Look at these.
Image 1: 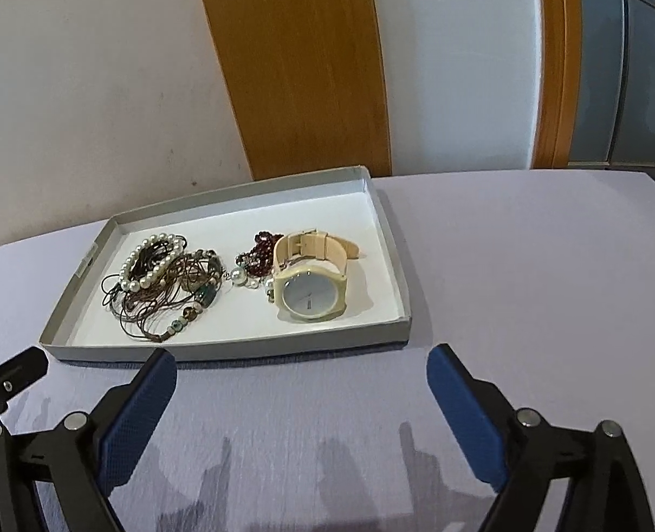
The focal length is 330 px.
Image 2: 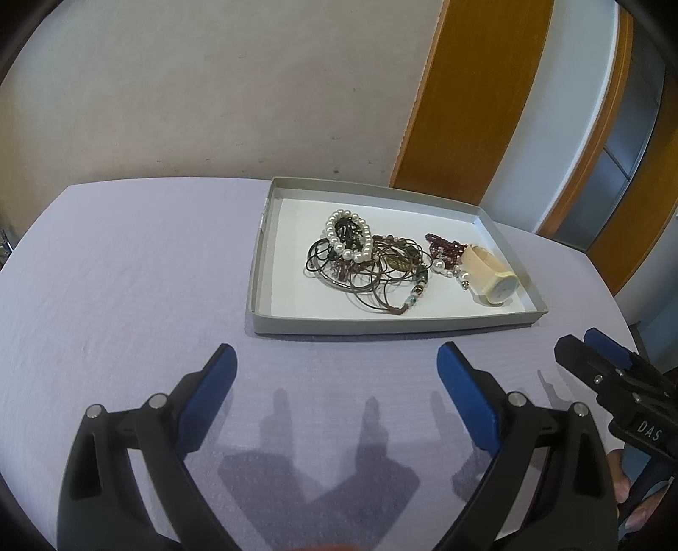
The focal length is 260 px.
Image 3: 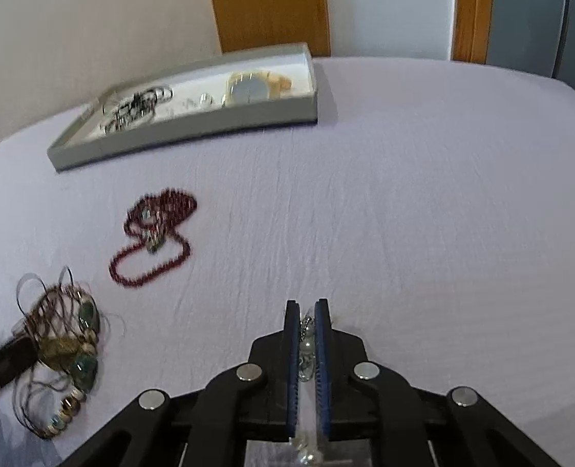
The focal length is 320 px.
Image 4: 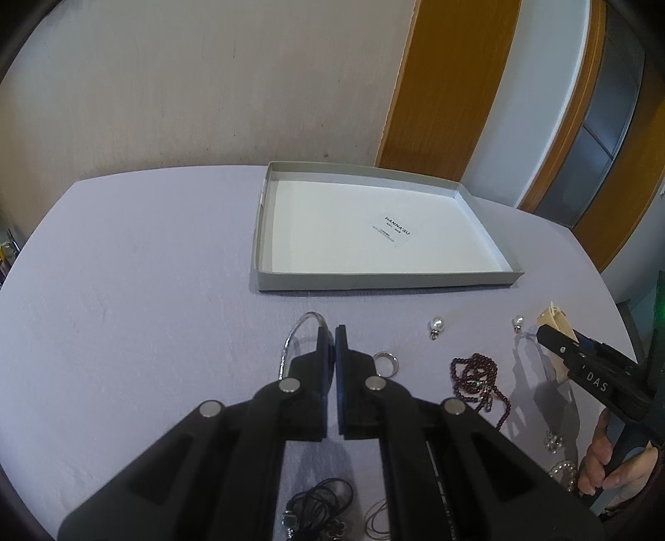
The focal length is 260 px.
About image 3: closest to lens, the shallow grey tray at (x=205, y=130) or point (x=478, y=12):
the shallow grey tray at (x=205, y=130)
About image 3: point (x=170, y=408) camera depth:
6.3 cm
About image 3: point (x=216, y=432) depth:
5.4 cm
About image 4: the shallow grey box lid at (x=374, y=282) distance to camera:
21.6 cm
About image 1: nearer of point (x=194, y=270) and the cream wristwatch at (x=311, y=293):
the cream wristwatch at (x=311, y=293)
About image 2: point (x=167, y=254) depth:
21.1 cm
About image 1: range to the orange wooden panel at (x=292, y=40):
26.9 cm
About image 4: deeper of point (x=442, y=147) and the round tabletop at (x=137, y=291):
point (x=442, y=147)
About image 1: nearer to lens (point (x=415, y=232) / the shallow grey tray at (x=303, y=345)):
the shallow grey tray at (x=303, y=345)
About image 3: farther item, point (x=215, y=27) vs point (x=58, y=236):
point (x=215, y=27)
